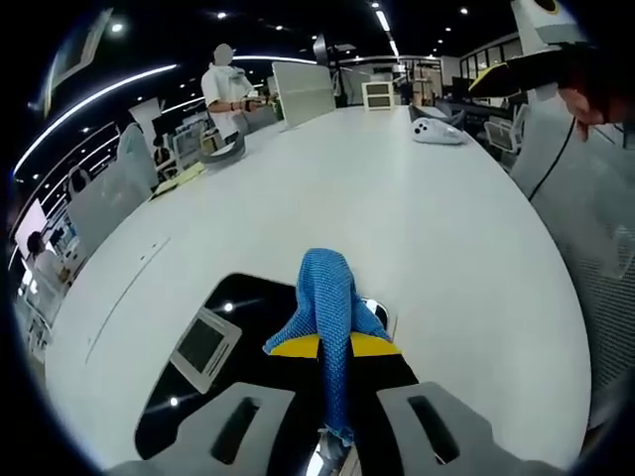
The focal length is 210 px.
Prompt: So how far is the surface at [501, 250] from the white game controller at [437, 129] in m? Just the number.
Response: 0.383

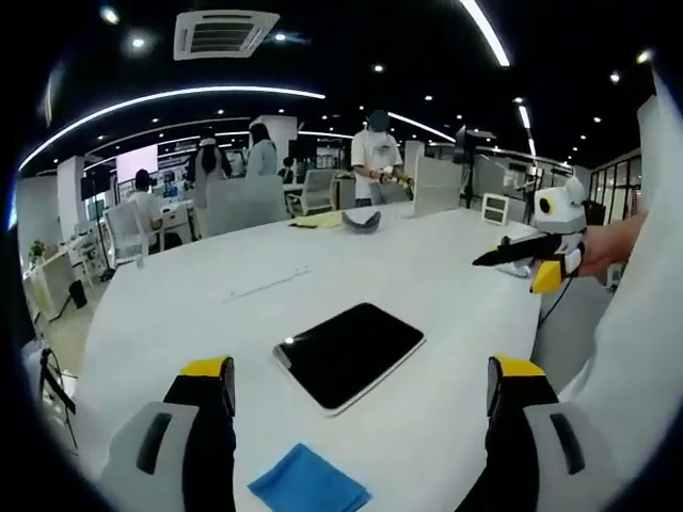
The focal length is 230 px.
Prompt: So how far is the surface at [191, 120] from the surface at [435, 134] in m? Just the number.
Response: 6.571

